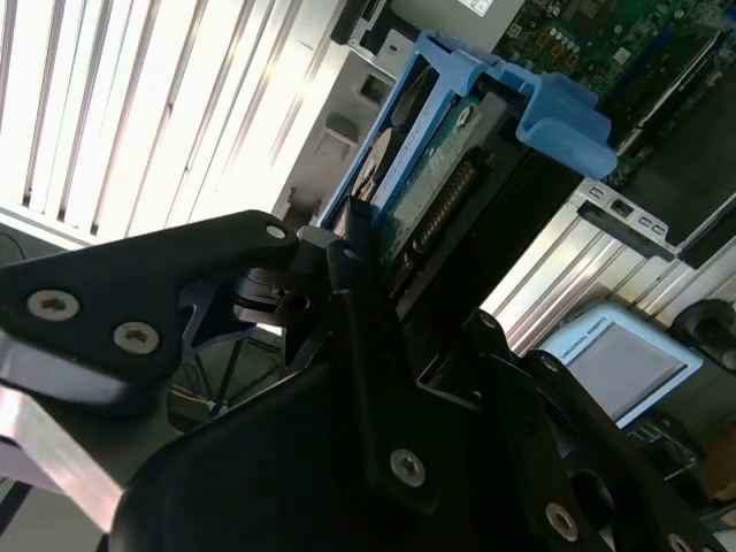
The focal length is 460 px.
Question: Compute the depth of point (575,173) in camera coordinates.
Answer: About 0.099 m.

Question: is the camera less than 0.064 m away from point (441,107)
Yes or no?
Answer: No.

Question: Out of point (657,30) and point (422,488), which one is the farther away?
Answer: Point (657,30).

Question: Which lies at a shorter distance from the camera: point (672,400) or point (300,68)?
Answer: Point (300,68).

Question: what depth is point (715,245) at
Answer: About 0.380 m.

